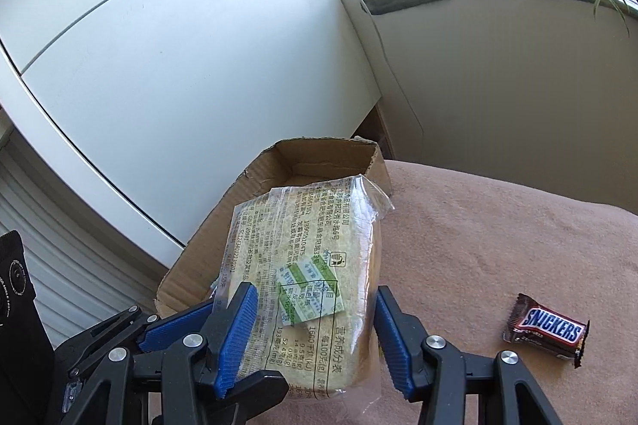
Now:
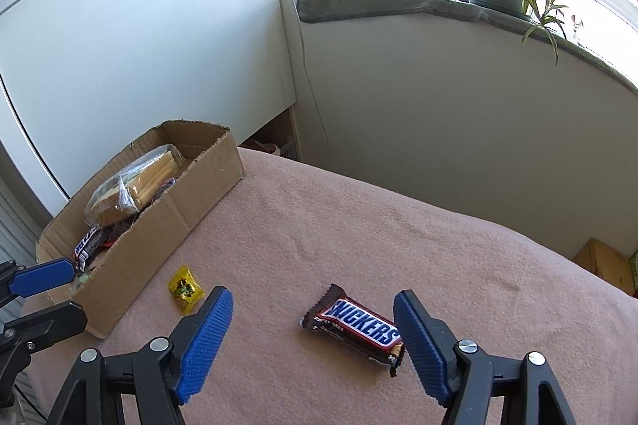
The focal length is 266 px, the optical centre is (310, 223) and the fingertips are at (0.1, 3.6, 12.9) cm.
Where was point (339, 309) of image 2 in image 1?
[536, 318]
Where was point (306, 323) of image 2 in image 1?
[506, 337]
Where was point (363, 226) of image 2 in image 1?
[527, 230]
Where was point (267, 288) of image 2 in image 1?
[461, 309]
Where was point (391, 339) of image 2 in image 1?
[576, 335]
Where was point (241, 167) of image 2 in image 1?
[389, 181]
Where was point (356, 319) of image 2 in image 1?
[551, 324]
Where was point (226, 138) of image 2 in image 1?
[377, 154]
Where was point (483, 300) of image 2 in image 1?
[624, 285]
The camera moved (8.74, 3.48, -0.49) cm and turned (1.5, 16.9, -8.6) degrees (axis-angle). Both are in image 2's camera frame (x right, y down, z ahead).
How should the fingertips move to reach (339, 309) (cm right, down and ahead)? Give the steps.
In image 1: (536, 318)
Lens distortion: too large to triangulate
Depth by eye: about 17.2 cm
Right of the camera: about 2.0 cm
Down from the camera: about 5.9 cm
Offset = (right, down, depth) - fingertips = (2.0, 5.9, 17.2) - (0.1, 3.6, 12.9) = (1.9, 2.3, 4.3) cm
Would closing now pinch that exact spot? no
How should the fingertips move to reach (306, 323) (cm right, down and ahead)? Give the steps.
In image 1: (506, 337)
Lens distortion: too large to triangulate
Depth by eye: about 17.8 cm
Right of the camera: about -0.3 cm
Down from the camera: about 7.1 cm
Offset = (right, down, depth) - fingertips = (-0.3, 7.1, 17.8) - (0.1, 3.6, 12.9) = (-0.4, 3.5, 4.9) cm
Would closing now pinch that exact spot? no
